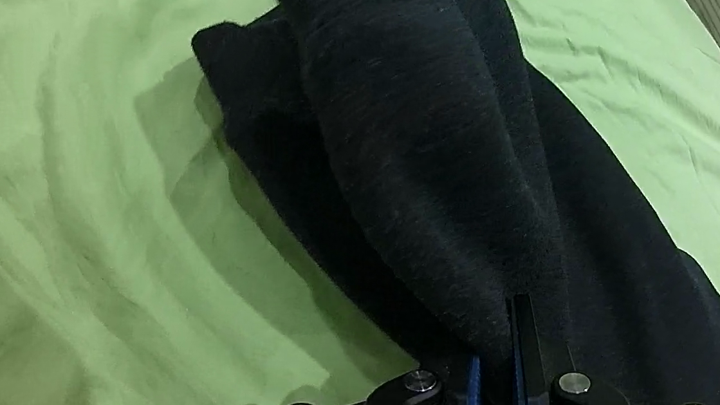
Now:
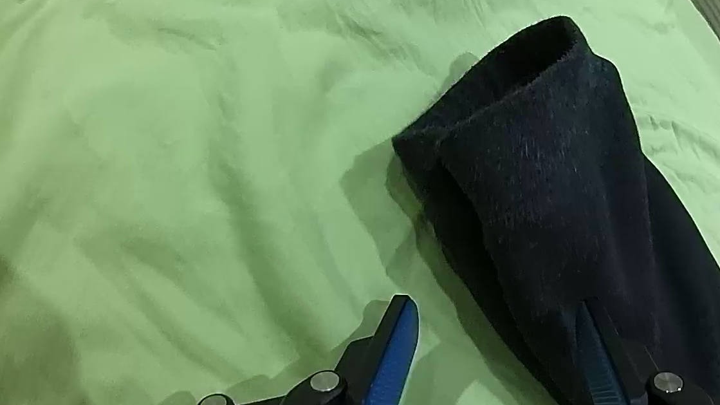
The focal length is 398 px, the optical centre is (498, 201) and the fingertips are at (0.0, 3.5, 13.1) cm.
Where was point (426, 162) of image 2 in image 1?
[217, 53]
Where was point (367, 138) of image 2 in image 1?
[183, 54]
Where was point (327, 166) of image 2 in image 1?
[136, 83]
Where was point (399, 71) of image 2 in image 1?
out of view
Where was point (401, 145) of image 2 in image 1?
[198, 40]
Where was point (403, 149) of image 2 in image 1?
[199, 45]
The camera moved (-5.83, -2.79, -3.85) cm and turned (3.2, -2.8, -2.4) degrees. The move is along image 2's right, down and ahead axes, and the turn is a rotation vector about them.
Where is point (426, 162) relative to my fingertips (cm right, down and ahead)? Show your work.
In image 1: (217, 53)
Lens distortion: too large to triangulate
Depth by eye ≈ 14.8 cm
Right of the camera = (x - centre x) * depth / focal length = (426 - 498) * 14.8 / 398 = -2.7 cm
Down from the camera = (y - centre y) * depth / focal length = (162 - 201) * 14.8 / 398 = -1.5 cm
Offset = (right, down, depth) - fingertips = (-2.7, -1.5, 14.8) - (0.0, 3.5, 13.1) = (-2.7, -5.0, 1.7) cm
If I closed now, would that point be between the fingertips? no
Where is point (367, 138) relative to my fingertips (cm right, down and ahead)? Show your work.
In image 1: (183, 54)
Lens distortion: too large to triangulate
Depth by eye ≈ 15.1 cm
Right of the camera ≈ -5.2 cm
Down from the camera ≈ -2.5 cm
Offset = (right, down, depth) - fingertips = (-5.2, -2.5, 15.1) - (0.0, 3.5, 13.1) = (-5.2, -6.0, 2.0) cm
If I closed now, would that point be between the fingertips? no
